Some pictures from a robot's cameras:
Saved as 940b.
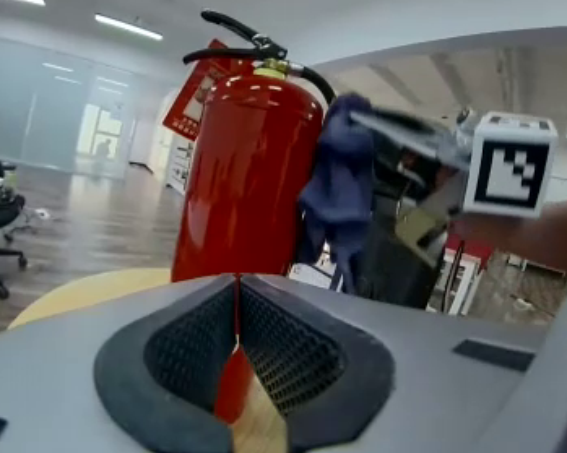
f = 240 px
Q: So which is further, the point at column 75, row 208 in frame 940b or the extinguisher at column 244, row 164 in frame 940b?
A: the point at column 75, row 208 in frame 940b
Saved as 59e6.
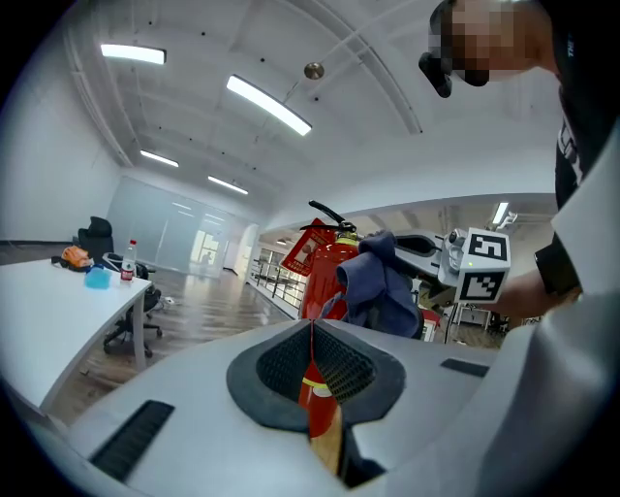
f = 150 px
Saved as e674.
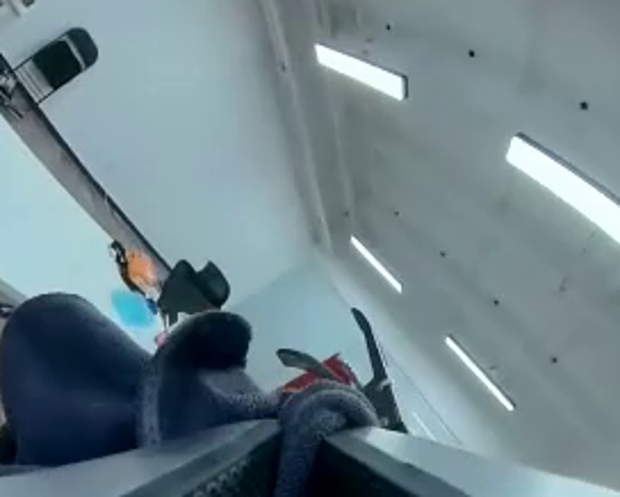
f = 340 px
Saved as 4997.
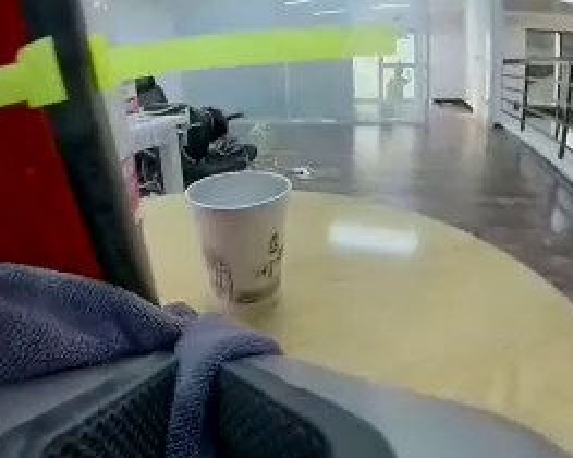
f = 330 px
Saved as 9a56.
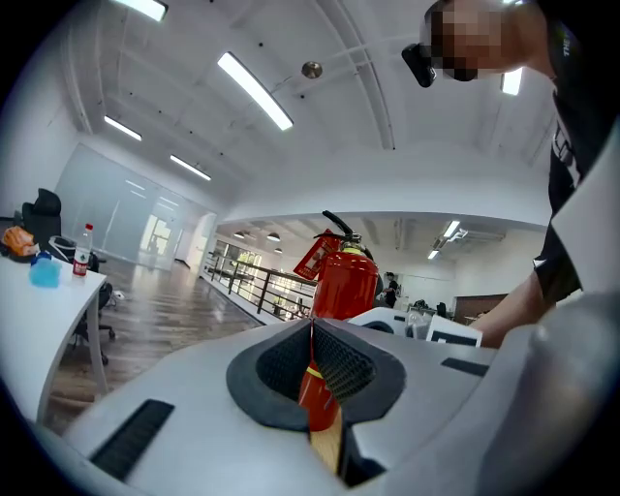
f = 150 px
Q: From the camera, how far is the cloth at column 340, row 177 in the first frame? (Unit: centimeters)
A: about 22.4cm
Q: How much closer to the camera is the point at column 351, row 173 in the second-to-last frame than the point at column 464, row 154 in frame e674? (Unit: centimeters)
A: 67.0cm
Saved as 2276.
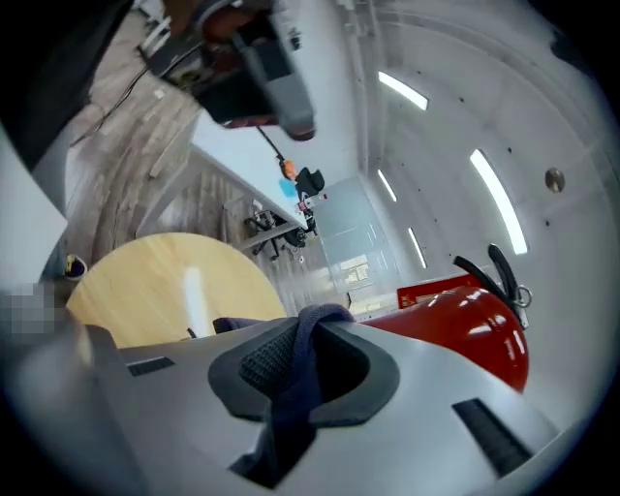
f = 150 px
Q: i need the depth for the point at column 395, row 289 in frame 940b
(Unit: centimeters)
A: about 58.1cm
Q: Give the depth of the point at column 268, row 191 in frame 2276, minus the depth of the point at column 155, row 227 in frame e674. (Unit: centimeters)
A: -412.2cm
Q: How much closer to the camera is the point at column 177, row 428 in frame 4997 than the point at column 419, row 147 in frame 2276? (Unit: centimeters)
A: 272.1cm
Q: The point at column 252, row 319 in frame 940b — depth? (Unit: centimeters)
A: about 11.0cm
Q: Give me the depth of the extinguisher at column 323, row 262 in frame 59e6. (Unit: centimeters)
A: about 25.2cm
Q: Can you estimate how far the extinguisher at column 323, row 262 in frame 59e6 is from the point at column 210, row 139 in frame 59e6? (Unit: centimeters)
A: about 489.1cm
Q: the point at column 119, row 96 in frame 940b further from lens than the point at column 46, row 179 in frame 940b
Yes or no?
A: yes
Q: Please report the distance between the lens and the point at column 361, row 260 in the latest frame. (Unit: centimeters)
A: about 493.3cm
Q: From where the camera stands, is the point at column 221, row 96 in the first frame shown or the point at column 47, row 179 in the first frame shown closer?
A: the point at column 221, row 96 in the first frame shown
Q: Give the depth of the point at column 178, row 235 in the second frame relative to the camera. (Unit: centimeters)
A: about 356.3cm
